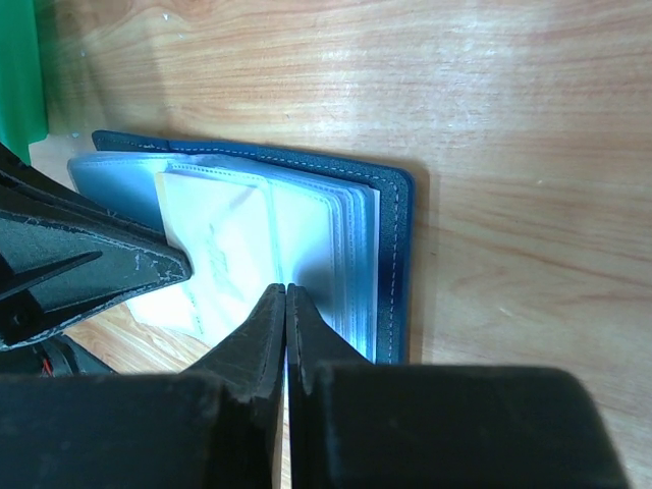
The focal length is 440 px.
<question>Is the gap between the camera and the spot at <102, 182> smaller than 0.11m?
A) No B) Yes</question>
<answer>A</answer>
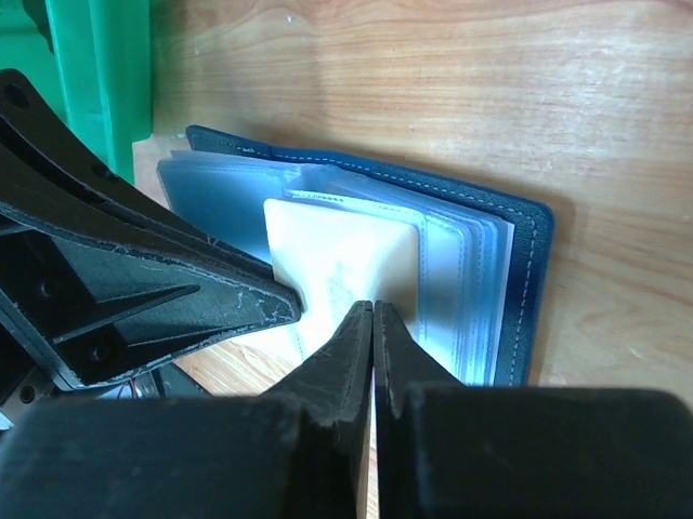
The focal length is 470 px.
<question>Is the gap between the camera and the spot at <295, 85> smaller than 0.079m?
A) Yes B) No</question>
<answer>B</answer>
